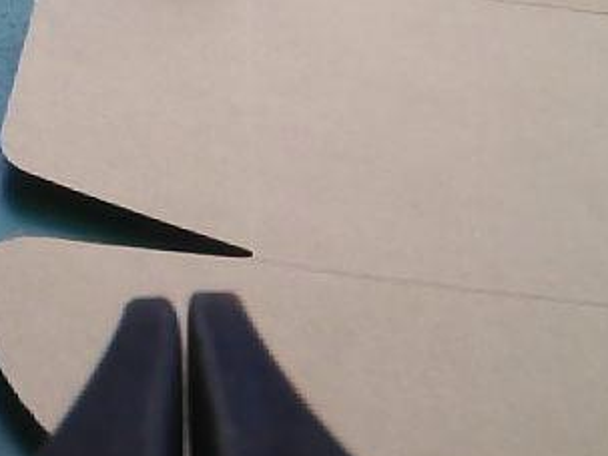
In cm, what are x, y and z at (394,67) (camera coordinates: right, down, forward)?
(4.2, -7.5, 46.5)

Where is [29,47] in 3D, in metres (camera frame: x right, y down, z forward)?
(-0.123, -0.080, 0.429)

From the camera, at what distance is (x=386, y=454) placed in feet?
1.055

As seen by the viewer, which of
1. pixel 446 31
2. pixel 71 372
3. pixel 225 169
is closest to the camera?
pixel 71 372

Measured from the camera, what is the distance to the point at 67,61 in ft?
1.403

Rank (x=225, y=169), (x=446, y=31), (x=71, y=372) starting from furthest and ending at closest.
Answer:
1. (x=446, y=31)
2. (x=225, y=169)
3. (x=71, y=372)

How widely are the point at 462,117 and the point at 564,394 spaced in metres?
0.141

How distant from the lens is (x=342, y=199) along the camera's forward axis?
0.397m

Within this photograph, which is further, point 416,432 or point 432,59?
point 432,59

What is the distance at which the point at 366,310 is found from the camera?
0.360 meters

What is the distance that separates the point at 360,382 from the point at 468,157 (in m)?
0.131

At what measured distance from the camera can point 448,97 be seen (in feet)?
1.495

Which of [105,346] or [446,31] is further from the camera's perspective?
[446,31]

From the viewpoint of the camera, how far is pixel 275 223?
380 millimetres

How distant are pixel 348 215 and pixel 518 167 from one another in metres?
0.084

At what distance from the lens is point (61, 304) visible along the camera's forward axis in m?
0.336

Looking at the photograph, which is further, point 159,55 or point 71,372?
point 159,55

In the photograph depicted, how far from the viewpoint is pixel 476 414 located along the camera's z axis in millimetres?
339

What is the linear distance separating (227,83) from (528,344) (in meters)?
0.166

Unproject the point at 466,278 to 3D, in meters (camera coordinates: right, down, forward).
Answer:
(0.058, 0.017, 0.380)

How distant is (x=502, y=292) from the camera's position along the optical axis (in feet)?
1.241

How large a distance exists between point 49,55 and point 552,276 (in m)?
0.227

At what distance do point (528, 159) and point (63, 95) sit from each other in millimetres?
199
